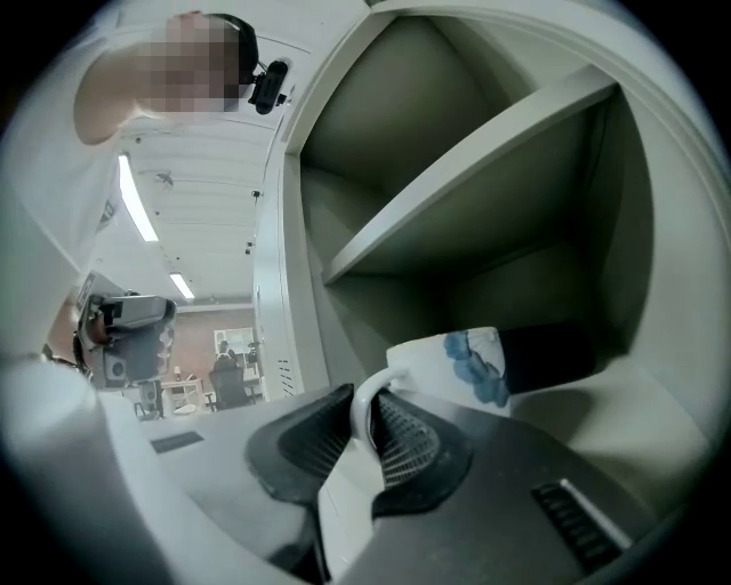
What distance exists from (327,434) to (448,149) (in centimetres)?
48.7

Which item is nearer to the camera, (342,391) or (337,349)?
(342,391)

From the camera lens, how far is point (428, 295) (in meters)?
0.358

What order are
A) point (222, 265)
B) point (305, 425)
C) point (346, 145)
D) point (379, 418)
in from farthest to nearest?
point (222, 265) → point (346, 145) → point (379, 418) → point (305, 425)

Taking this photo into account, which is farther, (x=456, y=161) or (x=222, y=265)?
(x=222, y=265)

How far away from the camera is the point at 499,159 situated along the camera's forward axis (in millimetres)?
69

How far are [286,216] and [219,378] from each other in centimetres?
321.7

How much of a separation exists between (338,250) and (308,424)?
9.03 inches

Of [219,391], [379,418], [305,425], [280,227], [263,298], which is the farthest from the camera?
[219,391]

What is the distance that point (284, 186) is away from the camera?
0.671ft

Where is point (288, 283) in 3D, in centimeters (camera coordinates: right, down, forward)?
(-8.2, -1.4, 17.5)

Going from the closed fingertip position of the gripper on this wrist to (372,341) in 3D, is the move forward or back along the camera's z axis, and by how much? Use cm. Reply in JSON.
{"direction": "forward", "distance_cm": 13.7}

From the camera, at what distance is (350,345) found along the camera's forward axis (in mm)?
221

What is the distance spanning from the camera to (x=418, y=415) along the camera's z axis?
0.068 meters

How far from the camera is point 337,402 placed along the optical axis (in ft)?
0.288

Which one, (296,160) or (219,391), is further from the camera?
(219,391)

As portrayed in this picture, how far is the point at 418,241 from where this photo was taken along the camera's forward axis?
0.550ft

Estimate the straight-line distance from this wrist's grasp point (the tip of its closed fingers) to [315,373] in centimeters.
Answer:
7.6

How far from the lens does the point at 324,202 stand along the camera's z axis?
0.885 ft

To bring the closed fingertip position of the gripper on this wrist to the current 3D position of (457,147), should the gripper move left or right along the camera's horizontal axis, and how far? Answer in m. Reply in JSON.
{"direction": "right", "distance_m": 0.064}

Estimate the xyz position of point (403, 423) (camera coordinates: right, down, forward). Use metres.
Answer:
(0.019, 0.062, 0.072)

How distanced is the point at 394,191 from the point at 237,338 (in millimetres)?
4988

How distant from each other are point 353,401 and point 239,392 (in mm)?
3267

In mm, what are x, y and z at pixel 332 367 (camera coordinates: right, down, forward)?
(-40, 85, 199)

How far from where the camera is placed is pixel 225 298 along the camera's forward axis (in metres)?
3.762

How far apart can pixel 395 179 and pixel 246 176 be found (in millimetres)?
2009

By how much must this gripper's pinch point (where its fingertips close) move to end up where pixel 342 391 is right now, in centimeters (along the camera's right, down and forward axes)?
(-0.7, 0.4, -0.9)
